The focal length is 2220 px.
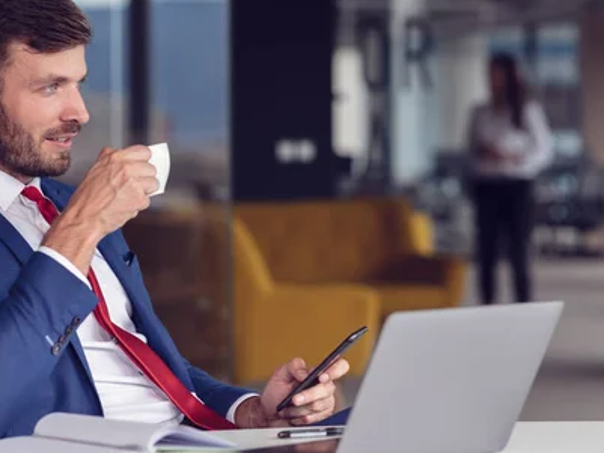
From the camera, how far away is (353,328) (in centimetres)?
1114

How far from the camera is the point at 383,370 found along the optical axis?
2.50 metres

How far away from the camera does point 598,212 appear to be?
1059 inches

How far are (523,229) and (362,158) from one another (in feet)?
38.1

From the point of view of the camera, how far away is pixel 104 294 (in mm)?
3647

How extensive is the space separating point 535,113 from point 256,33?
1943 millimetres

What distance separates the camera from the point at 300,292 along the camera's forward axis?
441 inches

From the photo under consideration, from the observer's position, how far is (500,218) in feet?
47.2

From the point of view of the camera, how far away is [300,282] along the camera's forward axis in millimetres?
12901

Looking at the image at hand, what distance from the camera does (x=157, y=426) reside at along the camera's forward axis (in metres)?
2.76

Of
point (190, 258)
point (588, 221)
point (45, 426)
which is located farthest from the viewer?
point (588, 221)

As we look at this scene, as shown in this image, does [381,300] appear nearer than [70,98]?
No

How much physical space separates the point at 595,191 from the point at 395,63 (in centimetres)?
322

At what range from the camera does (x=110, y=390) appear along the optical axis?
3.50m

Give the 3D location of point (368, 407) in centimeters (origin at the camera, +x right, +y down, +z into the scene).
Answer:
(7, 20, 251)

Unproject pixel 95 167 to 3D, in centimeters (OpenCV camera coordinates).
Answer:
(-30, -8, 318)

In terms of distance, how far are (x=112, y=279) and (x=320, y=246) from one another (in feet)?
30.6

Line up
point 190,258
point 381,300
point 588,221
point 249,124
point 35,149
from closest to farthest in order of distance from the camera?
point 35,149
point 190,258
point 381,300
point 249,124
point 588,221

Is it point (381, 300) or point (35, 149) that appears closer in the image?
point (35, 149)

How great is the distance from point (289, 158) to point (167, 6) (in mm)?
4804

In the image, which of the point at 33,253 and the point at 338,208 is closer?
the point at 33,253

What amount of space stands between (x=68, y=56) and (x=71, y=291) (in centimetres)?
56

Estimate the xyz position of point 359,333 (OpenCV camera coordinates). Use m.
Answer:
(0.08, 0.15, 3.06)
